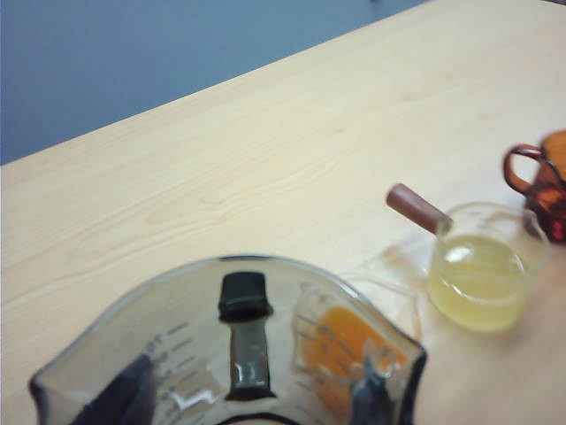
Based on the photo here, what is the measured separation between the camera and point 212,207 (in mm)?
354

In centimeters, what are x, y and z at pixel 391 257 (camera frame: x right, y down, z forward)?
(7.4, 3.2, 29.6)

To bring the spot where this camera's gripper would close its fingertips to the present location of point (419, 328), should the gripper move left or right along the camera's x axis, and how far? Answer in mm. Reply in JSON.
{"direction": "right", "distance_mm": 91}

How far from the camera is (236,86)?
1.685 ft

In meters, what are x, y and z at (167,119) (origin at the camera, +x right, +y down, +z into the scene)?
(-0.144, -0.111, 0.471)

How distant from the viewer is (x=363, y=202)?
1.117 feet

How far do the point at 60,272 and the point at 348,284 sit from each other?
224mm

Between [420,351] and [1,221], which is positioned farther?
[1,221]

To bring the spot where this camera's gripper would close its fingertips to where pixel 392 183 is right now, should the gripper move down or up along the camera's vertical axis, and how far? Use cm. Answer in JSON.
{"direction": "up", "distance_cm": 6.4}

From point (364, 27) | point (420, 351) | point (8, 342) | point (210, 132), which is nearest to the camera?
point (420, 351)

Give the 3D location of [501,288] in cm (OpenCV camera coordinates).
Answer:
(12.7, 4.5, 24.3)

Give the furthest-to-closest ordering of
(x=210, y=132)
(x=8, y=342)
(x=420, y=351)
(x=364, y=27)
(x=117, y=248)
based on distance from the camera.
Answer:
(x=364, y=27)
(x=210, y=132)
(x=117, y=248)
(x=8, y=342)
(x=420, y=351)

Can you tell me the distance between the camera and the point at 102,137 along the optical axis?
1.495 feet

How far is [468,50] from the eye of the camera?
519 mm

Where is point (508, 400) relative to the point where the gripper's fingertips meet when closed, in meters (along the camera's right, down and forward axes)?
(0.128, 0.064, 0.125)

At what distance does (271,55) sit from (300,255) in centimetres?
36.1

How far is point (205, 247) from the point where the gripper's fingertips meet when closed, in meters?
0.234

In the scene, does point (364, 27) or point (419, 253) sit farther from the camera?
point (364, 27)

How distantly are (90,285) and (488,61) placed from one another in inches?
19.55

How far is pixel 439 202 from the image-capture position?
332 millimetres

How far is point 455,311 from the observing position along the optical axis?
24.9 centimetres

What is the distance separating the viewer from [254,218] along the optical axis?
34.0cm

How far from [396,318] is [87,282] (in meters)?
0.228

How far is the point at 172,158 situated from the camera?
41.4 centimetres

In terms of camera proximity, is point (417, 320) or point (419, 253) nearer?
point (417, 320)

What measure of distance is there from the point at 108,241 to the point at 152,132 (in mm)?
163
